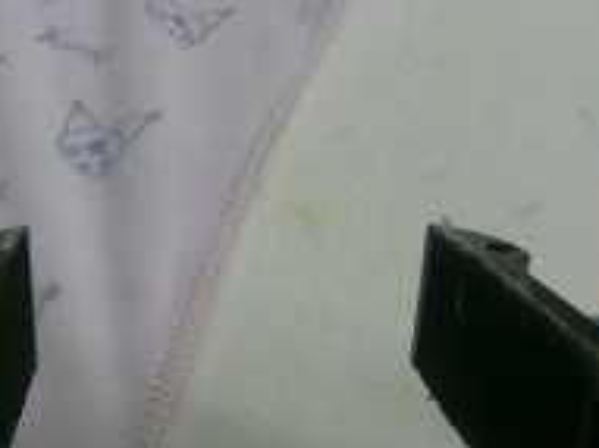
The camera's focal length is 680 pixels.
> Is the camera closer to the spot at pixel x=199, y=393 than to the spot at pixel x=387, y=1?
yes
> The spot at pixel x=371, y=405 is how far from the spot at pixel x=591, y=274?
64 mm
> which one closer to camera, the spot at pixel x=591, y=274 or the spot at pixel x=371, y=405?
the spot at pixel x=371, y=405
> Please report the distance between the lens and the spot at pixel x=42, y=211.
160 mm
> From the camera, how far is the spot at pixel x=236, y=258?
159 mm
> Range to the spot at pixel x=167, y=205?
167 mm
